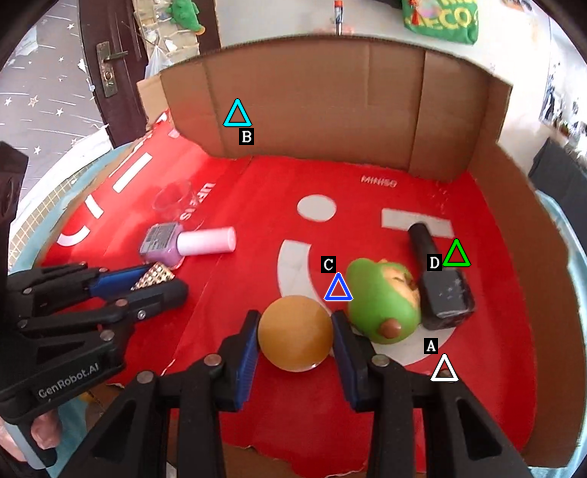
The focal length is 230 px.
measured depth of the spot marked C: 14.2 centimeters
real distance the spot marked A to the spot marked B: 28.7 centimeters
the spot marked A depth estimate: 9.8 centimeters
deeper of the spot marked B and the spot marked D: the spot marked B
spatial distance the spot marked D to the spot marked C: 10.4 centimeters
